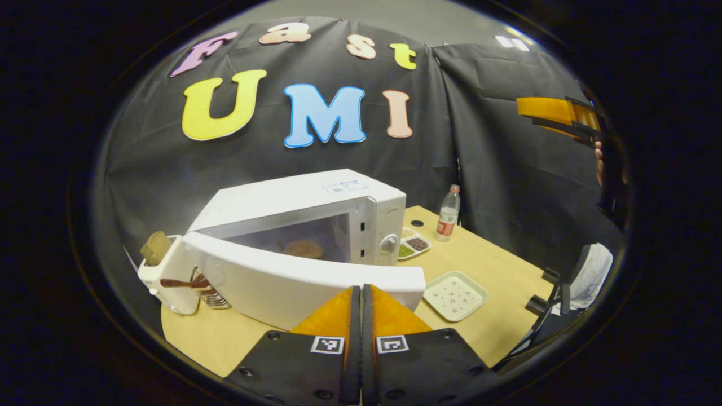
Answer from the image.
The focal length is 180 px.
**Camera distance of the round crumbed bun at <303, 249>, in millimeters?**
460 millimeters

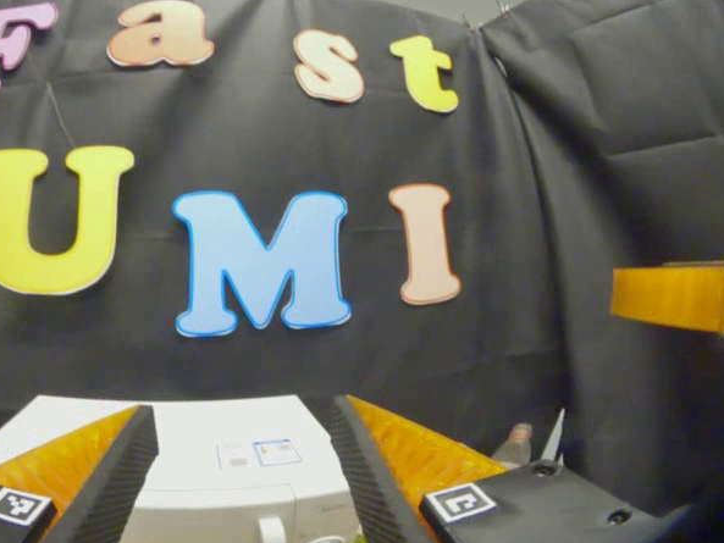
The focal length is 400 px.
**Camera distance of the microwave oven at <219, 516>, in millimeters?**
291 millimeters

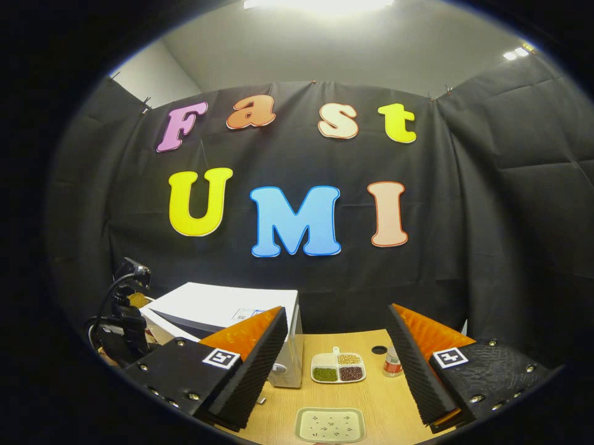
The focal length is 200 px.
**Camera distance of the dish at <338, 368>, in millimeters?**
418 millimeters

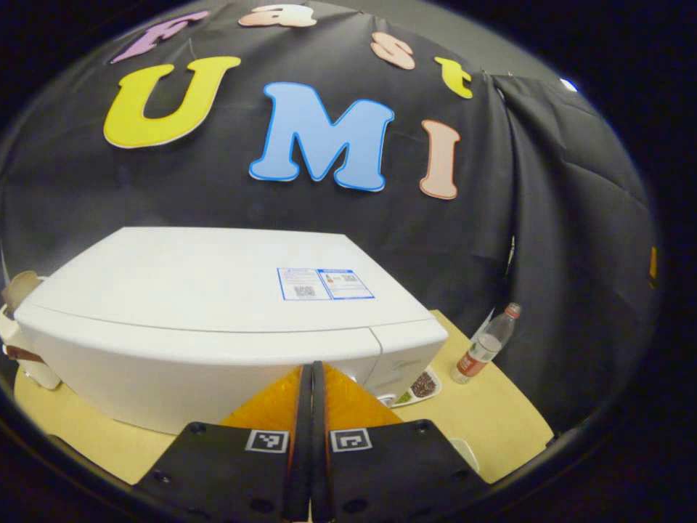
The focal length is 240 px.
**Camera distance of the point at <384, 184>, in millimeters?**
609 millimeters

